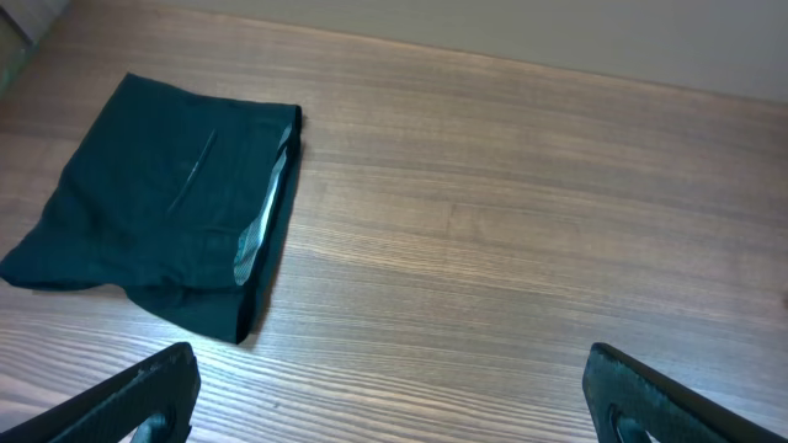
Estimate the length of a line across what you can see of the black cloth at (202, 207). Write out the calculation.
True size ≈ 26.5 cm
Opposite edges: (63, 171), (285, 229)
Apparent size = sqrt((285 - 63)^2 + (229 - 171)^2) = 229 px
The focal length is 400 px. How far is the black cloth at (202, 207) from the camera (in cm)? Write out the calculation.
Depth = focal length * true size / apparent size = 400 * 26.5 / 229 = 46.3 cm
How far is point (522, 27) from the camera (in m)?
0.59
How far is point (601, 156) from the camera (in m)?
0.57
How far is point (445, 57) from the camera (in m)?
0.64
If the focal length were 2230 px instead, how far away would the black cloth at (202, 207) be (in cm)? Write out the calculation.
Depth = focal length * true size / apparent size = 2230 * 26.5 / 229 = 258.1 cm
